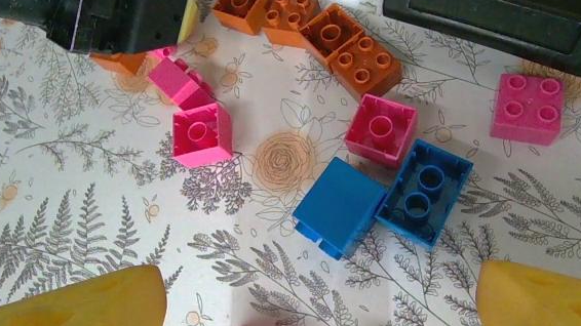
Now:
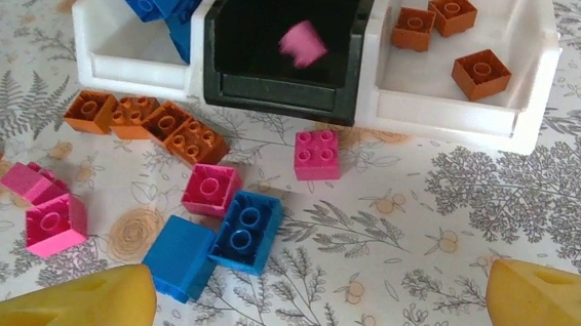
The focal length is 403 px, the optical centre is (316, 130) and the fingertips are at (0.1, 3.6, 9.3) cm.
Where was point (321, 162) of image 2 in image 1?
[538, 123]
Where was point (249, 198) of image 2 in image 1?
[431, 152]
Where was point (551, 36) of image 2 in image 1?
out of view
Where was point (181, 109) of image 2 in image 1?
[348, 17]
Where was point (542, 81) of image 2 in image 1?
out of view
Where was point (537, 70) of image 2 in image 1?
out of view
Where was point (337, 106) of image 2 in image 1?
[579, 47]
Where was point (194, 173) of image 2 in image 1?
[362, 106]
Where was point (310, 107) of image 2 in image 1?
[534, 42]
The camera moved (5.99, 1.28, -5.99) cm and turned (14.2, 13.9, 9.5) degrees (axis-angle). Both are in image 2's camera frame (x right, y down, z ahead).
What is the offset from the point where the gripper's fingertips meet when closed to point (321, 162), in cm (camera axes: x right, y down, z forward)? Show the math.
Match in image 1: (538, 123)
Lens distortion: small
Corrected for the turn = (538, 123) rotated by (-14.2, -13.9, -9.5) degrees = (430, 194)
Shift in x = 430 − 321 = 109 px
Pixels from centre = 430 − 316 = 114 px
Depth = (focal length × move right − pixels from centre × move ahead) ÷ shift = (403 × 5.99 − 114 × (-5.99)) ÷ 109 = (2413.97 − (-682.86)) ÷ 109 = 3096.83 ÷ 109 = 28.4 cm
Right of the camera = (x − centre x) × depth ÷ focal length = (321 − 316) × 28.4 ÷ 403 = 0.4 cm
Down from the camera = (y − centre y) × depth ÷ focal length = (162 − 130) × 28.4 ÷ 403 = 2.3 cm
From the fingertips = (right, down, depth) − fingertips = (0.4, 2.3, 28.4) − (0.1, 3.6, 9.3) = (0.3, -1.3, 19.1) cm
Between the fingers? no
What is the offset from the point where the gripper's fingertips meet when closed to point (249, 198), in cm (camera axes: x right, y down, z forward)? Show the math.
Match in image 1: (431, 152)
Lens distortion: small
Corrected for the turn = (431, 152) rotated by (-14.2, -13.9, -9.5) degrees = (343, 241)
Shift in x = 343 − 249 = 94 px
Pixels from centre = 343 − 316 = 27 px
Depth = (focal length × move right − pixels from centre × move ahead) ÷ shift = (403 × 5.99 − 27 × (-5.99)) ÷ 94 = (2413.97 − (-161.73)) ÷ 94 = 2575.7 ÷ 94 = 27.4 cm
Right of the camera = (x − centre x) × depth ÷ focal length = (249 − 316) × 27.4 ÷ 403 = -4.6 cm
Down from the camera = (y − centre y) × depth ÷ focal length = (198 − 130) × 27.4 ÷ 403 = 4.6 cm
From the fingertips = (right, down, depth) − fingertips = (-4.6, 4.6, 27.4) − (0.1, 3.6, 9.3) = (-4.7, 1.0, 18.1) cm
Between the fingers? no
